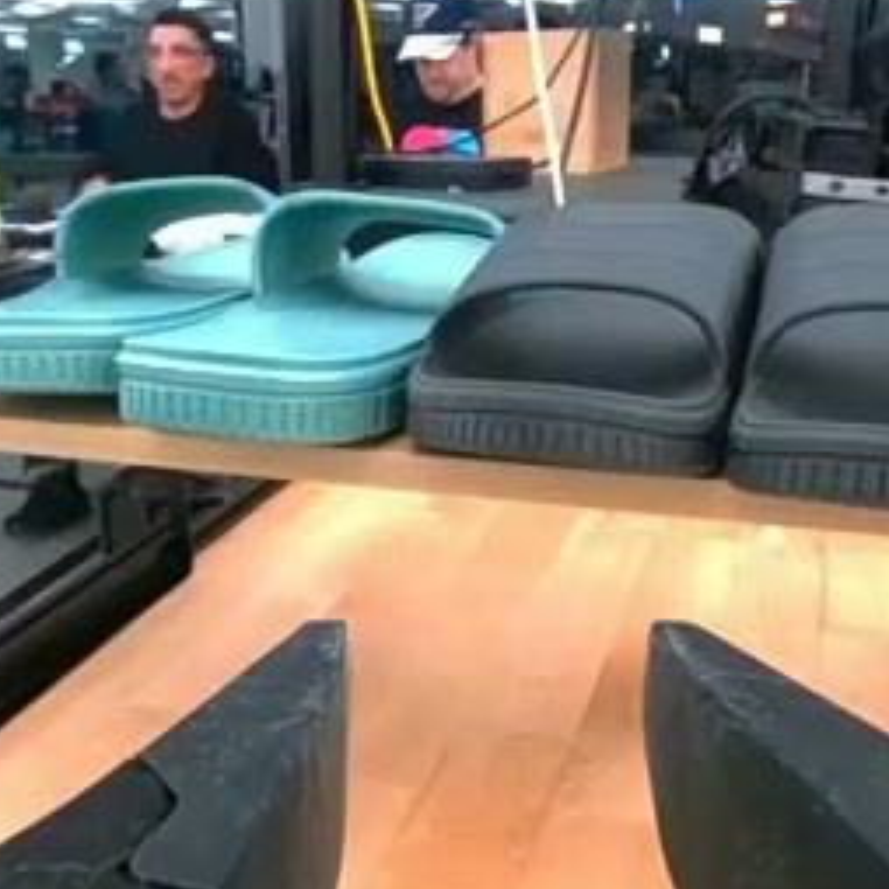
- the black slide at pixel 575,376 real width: 0.082 m
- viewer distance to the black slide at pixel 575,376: 0.304 m
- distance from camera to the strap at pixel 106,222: 0.474 m
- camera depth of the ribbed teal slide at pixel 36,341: 0.359 m
